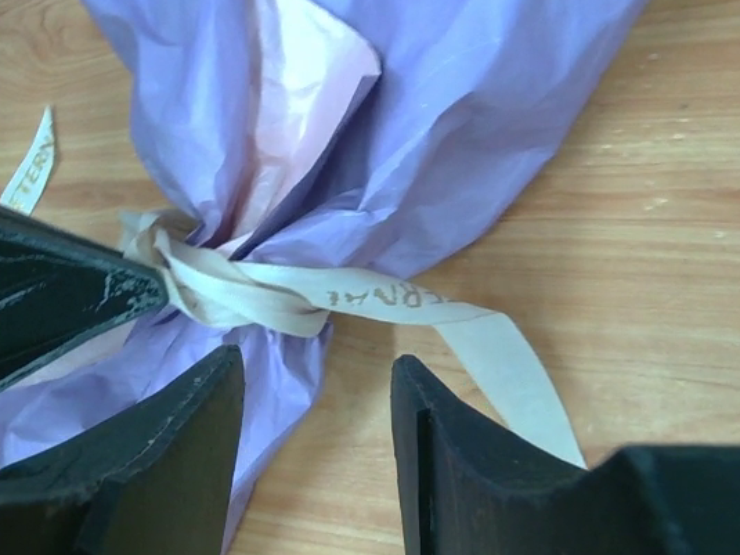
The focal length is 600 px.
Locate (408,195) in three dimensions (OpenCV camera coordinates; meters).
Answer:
(0.012, -0.025, 0.185)

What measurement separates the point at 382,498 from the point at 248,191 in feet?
0.445

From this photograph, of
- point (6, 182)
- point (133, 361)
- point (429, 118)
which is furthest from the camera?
point (6, 182)

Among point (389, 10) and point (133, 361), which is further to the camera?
point (133, 361)

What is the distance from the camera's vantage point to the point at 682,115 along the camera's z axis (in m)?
0.221

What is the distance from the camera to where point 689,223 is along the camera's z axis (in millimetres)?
217

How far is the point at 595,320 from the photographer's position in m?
0.224

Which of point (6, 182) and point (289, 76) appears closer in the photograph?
point (289, 76)

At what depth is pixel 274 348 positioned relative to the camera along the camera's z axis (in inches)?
8.05

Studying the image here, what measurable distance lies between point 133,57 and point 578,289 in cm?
18.7

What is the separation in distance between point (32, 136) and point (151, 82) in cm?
16.7

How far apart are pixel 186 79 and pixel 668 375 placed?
0.199 metres

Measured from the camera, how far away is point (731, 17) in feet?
0.718

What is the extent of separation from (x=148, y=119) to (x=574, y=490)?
20.4 centimetres

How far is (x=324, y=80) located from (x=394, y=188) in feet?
0.193

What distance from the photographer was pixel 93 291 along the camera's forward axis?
0.189 metres

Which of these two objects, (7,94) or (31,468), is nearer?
(31,468)

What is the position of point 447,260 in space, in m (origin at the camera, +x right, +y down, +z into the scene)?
(0.031, -0.007, 0.244)

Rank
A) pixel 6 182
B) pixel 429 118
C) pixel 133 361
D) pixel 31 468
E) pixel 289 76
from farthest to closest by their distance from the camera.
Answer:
pixel 6 182 → pixel 133 361 → pixel 289 76 → pixel 429 118 → pixel 31 468

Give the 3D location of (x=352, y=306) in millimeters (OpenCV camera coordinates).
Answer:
(-6, 10, 198)

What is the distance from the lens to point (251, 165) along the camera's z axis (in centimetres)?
21.8

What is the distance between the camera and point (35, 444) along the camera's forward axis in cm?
23.5

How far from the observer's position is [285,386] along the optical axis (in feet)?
0.676
